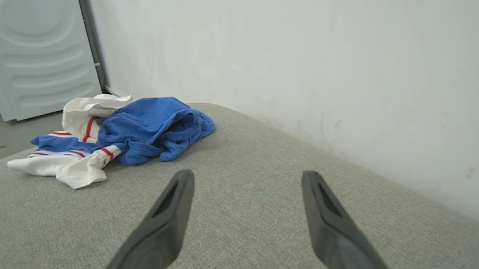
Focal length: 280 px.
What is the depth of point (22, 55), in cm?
127.2
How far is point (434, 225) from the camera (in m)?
0.302
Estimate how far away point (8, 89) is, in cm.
128.9
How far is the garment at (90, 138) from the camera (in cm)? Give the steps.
Actual size: about 25.6 cm
Edge pixels: (6, 164), (191, 108)
Apparent size = sqrt((191 - 6)^2 + (164 - 108)^2) = 193 px
Distance = focal length * actual size / apparent size = 280 * 25.6 / 193 = 37.1 cm
